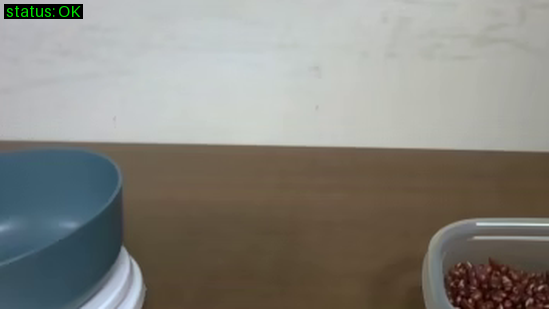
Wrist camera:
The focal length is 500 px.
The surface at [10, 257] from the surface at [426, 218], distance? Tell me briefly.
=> Straight line: 345mm.
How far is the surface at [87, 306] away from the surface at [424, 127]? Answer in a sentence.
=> It comes to 427mm.
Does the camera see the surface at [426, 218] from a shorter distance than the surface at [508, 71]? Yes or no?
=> Yes
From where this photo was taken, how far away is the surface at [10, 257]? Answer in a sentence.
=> The surface at [10, 257] sits about 396mm away.
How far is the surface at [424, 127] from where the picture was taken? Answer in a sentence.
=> That's 602mm.
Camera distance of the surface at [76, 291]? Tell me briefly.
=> Close to 313mm.
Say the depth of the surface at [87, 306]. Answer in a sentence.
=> I'd say 328mm.
